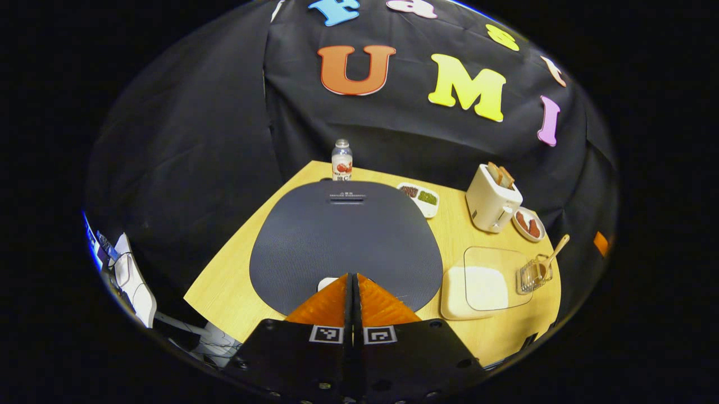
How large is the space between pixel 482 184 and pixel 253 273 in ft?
1.87

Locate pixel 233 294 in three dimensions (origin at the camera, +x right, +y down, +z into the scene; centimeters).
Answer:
(-26.9, 22.4, 26.8)

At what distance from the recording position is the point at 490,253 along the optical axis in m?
0.34

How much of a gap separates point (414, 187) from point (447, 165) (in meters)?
0.26

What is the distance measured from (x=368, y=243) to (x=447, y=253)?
0.27 m

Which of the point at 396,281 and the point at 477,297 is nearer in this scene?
the point at 396,281

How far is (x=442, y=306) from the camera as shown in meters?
0.25

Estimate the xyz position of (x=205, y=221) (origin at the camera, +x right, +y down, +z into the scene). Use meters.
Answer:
(-0.703, 0.093, 0.599)

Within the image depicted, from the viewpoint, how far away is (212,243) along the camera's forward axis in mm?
652

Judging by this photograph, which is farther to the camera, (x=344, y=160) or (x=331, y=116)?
(x=331, y=116)

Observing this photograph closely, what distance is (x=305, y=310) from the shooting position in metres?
0.08

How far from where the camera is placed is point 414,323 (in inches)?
2.52

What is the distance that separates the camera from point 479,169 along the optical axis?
18.05 inches

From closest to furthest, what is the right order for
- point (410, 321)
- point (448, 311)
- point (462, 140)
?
point (410, 321), point (448, 311), point (462, 140)

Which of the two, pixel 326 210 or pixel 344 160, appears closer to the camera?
pixel 326 210

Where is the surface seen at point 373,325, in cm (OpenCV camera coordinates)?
(0.7, 7.1, 7.1)

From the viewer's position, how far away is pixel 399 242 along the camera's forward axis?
0.747 feet

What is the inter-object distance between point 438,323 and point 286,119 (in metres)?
0.96

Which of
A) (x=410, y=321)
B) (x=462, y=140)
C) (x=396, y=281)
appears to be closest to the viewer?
(x=410, y=321)

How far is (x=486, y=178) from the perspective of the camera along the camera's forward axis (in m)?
0.41

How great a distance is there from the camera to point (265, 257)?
19.3 cm

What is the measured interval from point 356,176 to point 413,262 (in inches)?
19.40

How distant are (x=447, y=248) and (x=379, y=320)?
38.9 centimetres
